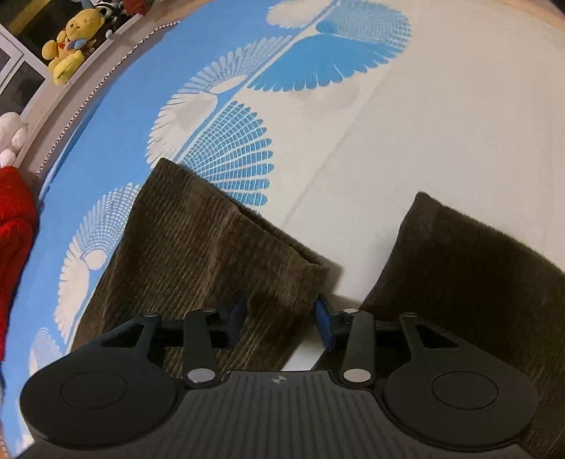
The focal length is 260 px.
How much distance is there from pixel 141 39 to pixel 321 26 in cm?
96.2

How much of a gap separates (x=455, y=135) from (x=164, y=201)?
0.236 meters

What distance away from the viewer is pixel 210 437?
0.037 m

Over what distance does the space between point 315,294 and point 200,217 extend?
0.092 m

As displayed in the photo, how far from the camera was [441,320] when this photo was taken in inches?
4.57

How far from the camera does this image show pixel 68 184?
439mm

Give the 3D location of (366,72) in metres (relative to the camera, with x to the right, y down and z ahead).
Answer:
(0.083, -0.158, 0.208)

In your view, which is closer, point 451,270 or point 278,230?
point 451,270

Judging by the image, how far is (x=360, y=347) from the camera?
0.228ft

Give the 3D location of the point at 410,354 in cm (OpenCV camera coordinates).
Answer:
(3.7, 3.3, 6.4)

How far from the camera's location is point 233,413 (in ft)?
0.146

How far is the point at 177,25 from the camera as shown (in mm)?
579

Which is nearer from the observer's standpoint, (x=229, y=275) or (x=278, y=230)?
(x=229, y=275)

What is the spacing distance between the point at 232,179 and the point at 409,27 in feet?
0.919

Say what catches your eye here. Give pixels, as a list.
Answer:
- yellow plush toy (71, 42)

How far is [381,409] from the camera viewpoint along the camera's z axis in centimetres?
4.5

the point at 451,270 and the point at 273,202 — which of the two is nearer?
the point at 451,270

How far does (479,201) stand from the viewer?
13.5 cm
